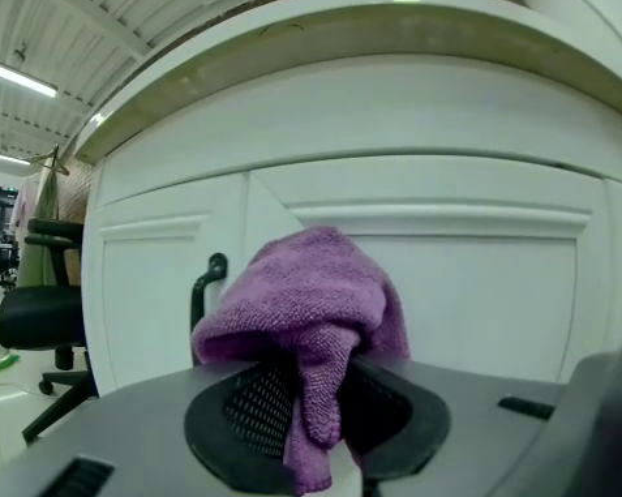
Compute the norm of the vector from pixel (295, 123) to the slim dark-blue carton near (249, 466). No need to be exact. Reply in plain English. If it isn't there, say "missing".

missing

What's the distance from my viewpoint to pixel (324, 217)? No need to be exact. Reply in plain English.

120 millimetres or so.

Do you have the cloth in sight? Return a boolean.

true

